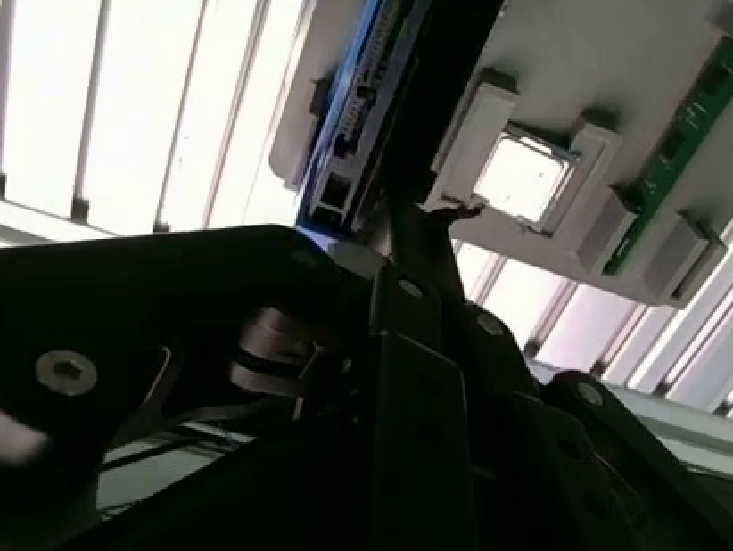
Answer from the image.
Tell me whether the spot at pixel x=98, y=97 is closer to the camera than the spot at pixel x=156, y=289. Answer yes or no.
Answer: No
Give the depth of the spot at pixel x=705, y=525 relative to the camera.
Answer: 98 mm
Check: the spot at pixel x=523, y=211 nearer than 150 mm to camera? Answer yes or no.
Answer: No
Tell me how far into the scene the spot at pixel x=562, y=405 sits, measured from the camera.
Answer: 117 mm
